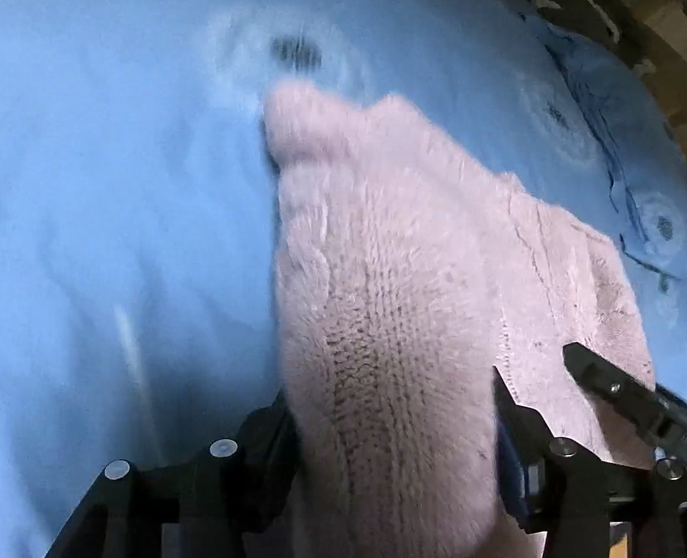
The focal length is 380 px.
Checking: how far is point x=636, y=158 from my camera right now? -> 461mm
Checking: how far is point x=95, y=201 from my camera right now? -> 125mm
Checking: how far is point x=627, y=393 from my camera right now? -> 154mm
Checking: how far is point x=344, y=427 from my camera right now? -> 94mm
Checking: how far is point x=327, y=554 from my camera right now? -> 86mm
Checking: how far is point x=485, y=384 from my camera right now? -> 100mm
